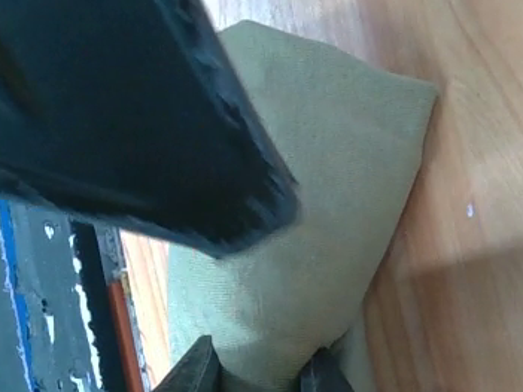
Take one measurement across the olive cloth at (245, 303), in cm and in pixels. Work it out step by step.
Physical size ≈ 4.0 cm
Edge pixels: (168, 285), (348, 328)
Size in the image = √((348 - 168)² + (328 - 285)²) = 185 px
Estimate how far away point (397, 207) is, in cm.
13.5
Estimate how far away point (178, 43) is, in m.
0.076
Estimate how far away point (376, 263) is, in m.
0.141
